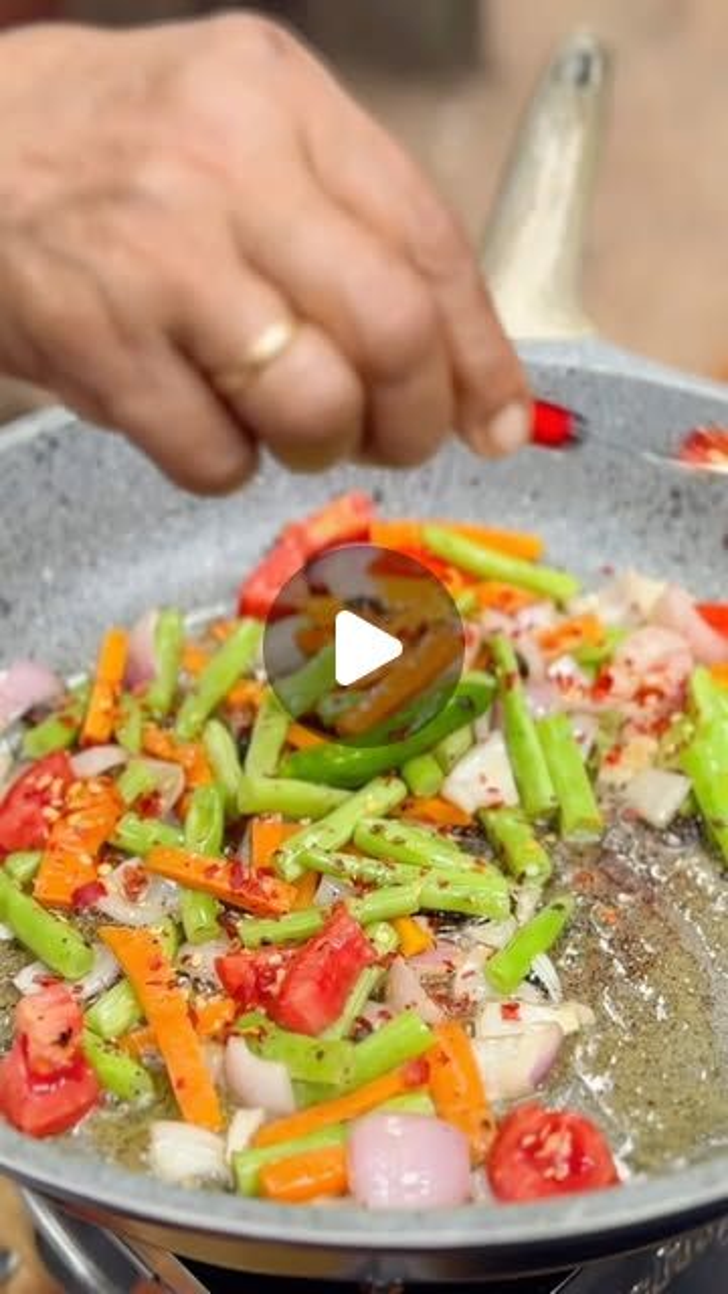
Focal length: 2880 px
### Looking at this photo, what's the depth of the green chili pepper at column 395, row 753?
It's 795 mm away.

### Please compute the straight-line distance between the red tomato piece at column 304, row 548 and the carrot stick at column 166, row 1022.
Somewhere around 192 mm.

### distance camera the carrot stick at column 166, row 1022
Estimated at 722 mm.

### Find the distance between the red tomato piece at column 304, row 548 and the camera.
867 mm.

